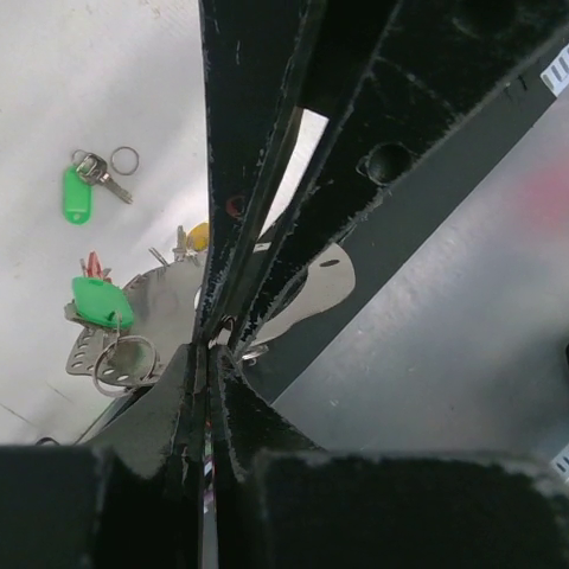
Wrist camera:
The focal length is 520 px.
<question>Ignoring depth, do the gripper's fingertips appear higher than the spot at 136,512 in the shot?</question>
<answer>Yes.</answer>
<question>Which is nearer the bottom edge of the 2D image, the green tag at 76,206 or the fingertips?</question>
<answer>The fingertips are nearer the bottom of the 2D image than the green tag at 76,206.</answer>
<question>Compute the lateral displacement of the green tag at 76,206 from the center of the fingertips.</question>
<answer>Should be 11.4 cm left.</answer>
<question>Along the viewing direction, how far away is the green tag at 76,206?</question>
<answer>The depth is 42.9 cm.</answer>
